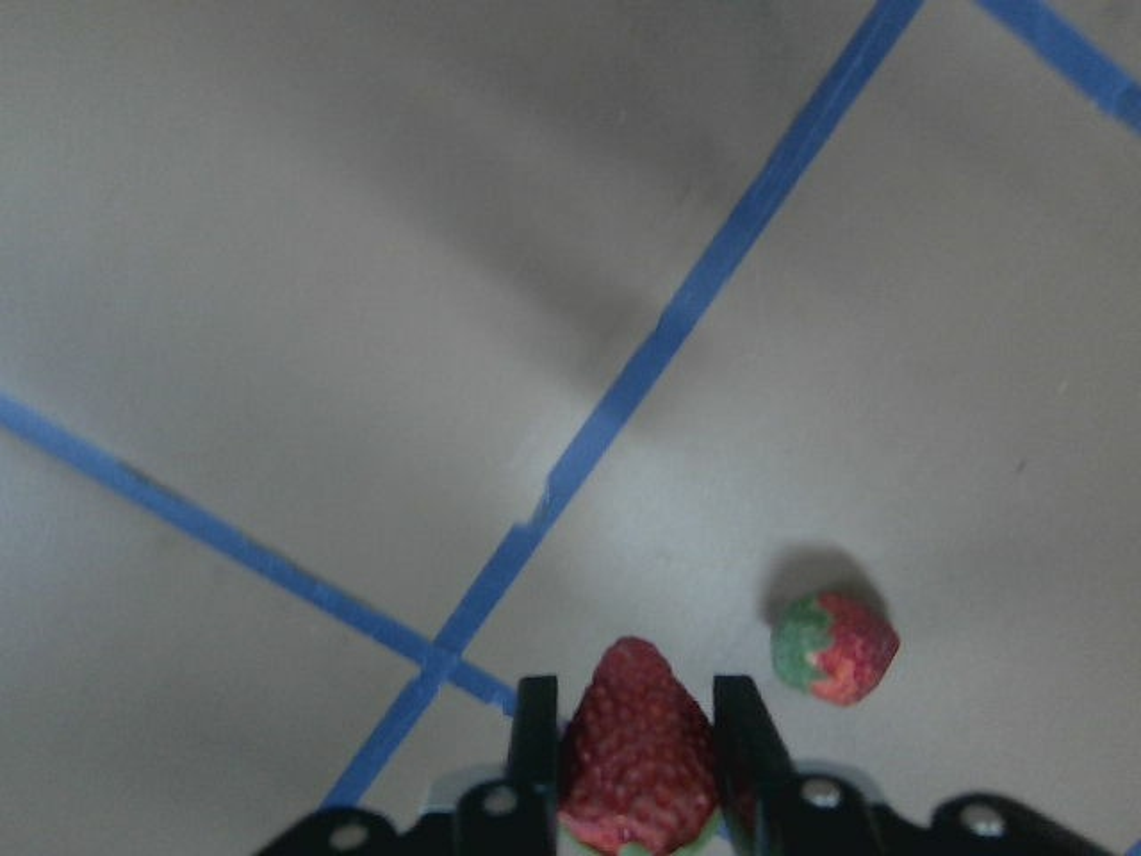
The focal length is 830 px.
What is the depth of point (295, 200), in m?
0.222
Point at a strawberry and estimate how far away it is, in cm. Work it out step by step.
Location: (833, 650)
Endpoints: (781, 618), (881, 675)
Size in the image = √((881 − 781)² + (675 − 618)²) = 115 px
Actual size ≈ 3.1 cm
Depth = focal length × actual size ÷ size in the image = 830 × 3.1 ÷ 115 = 22.4 cm
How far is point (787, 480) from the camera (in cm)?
24.3
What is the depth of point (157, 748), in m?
0.272
